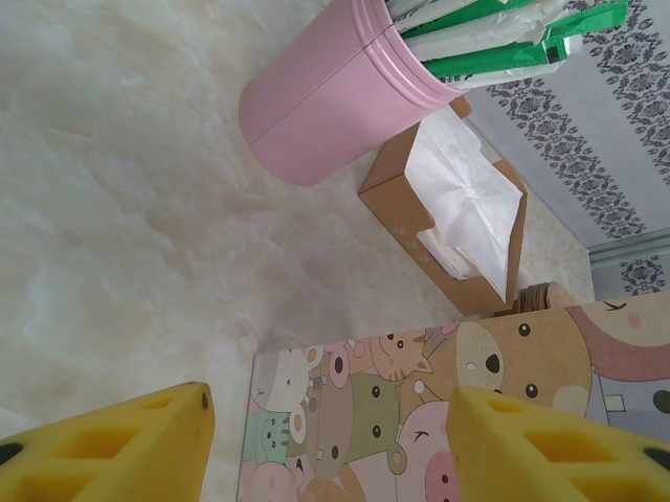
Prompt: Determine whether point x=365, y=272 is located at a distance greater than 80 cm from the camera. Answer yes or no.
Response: No

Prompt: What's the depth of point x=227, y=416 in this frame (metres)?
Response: 0.270 m

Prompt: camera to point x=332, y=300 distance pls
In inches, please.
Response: 14.1 in

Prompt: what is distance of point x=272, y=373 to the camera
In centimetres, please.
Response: 27.1 cm

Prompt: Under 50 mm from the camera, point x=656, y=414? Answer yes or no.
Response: No

